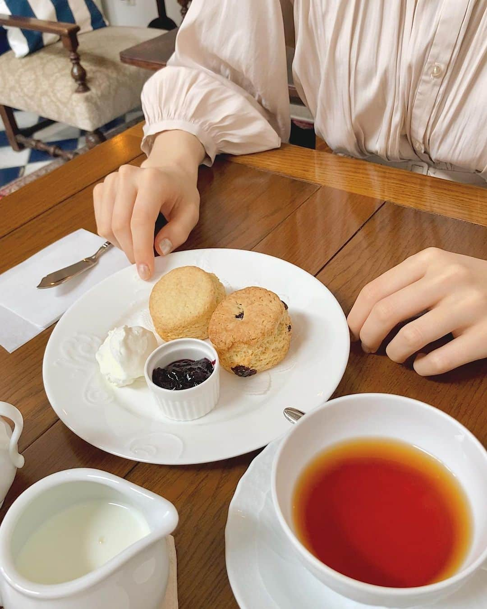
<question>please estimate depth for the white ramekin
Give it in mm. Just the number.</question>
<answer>527</answer>
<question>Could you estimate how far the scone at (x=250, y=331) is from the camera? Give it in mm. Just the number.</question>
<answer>562</answer>
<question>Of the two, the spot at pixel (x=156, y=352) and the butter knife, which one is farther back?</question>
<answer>butter knife</answer>
